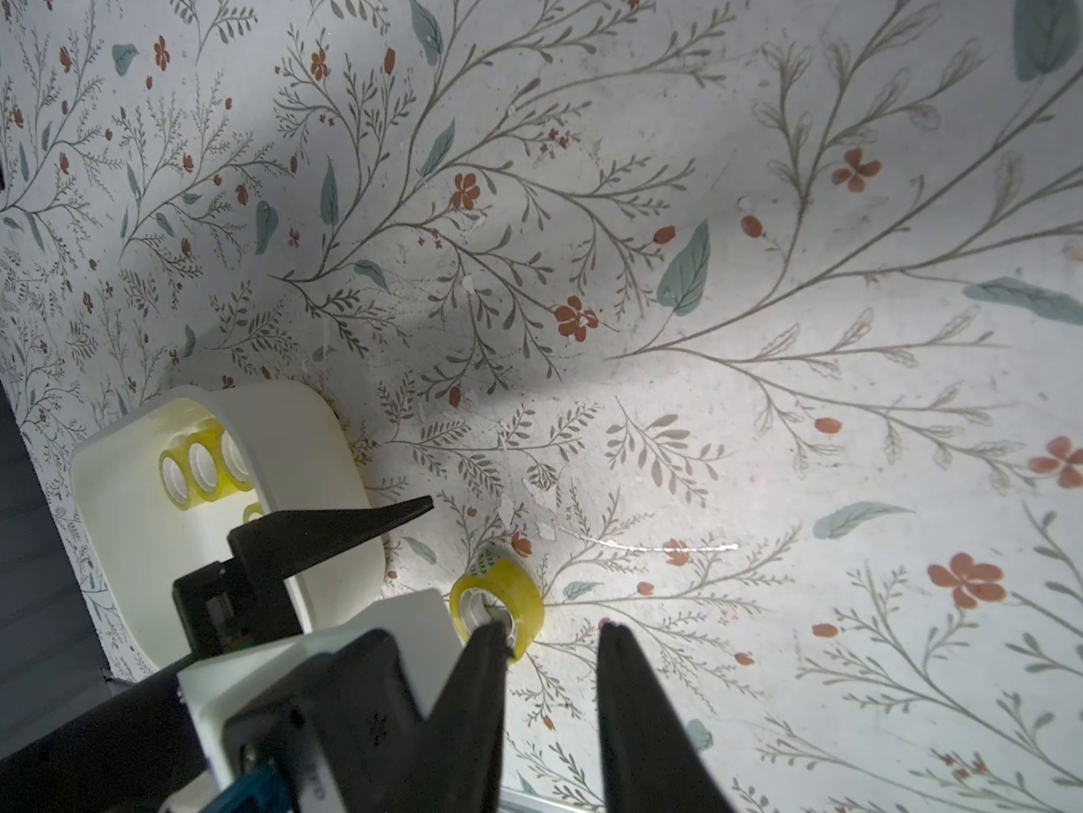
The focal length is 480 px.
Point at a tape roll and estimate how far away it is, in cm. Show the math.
Pixel: (493, 591)
Opposite edges: (461, 577), (538, 632)
Apparent span = sqrt((538 - 461)**2 + (632 - 577)**2) = 95 px
Actual span ~ 4.7 cm
Depth = focal length * actual span / apparent span = 480 * 4.7 / 95 = 23.7 cm
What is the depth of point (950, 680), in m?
0.17
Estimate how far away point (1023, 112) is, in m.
0.13
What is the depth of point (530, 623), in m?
0.24
